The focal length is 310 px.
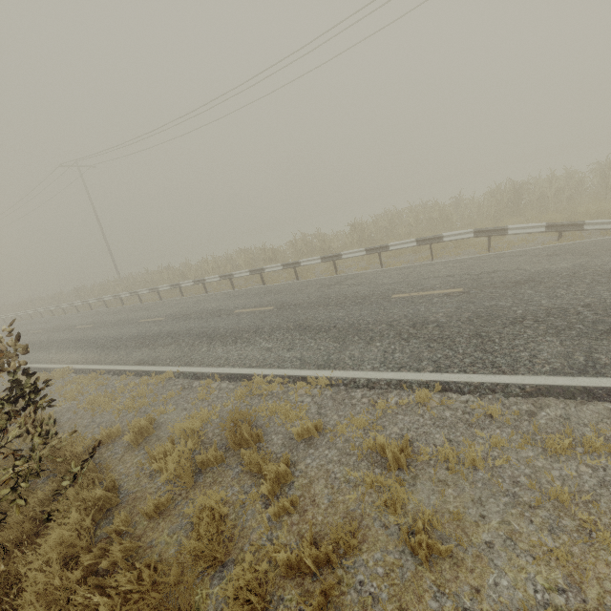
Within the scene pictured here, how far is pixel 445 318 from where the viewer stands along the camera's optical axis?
6562 mm

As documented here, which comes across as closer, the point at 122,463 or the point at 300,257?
the point at 122,463

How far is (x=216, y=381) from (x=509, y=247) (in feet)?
34.2

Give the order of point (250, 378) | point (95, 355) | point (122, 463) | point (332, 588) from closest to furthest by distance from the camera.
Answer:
1. point (332, 588)
2. point (122, 463)
3. point (250, 378)
4. point (95, 355)

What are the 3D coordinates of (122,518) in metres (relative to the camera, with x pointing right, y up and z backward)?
(-2.39, -2.79, -3.99)

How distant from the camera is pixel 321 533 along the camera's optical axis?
328 centimetres

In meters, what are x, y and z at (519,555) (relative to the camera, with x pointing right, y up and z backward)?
(1.86, -2.17, -2.66)

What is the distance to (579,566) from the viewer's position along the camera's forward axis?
8.16 feet

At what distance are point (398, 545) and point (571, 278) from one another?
6851 mm

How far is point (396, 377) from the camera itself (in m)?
5.24

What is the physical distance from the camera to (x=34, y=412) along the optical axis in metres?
4.85

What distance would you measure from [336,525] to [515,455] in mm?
2187

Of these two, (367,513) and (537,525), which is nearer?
(537,525)

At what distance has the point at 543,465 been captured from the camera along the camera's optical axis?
10.9 feet

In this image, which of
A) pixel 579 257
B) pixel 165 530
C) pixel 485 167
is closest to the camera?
pixel 165 530

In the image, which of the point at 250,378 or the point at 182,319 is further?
the point at 182,319

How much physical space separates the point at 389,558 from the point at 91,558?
3452 mm

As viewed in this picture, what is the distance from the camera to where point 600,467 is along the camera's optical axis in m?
3.16

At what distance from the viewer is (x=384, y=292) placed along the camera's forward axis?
9055 mm

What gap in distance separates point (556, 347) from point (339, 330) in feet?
13.4

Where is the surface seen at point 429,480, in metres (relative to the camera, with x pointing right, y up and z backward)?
(1.42, -2.01, -3.51)
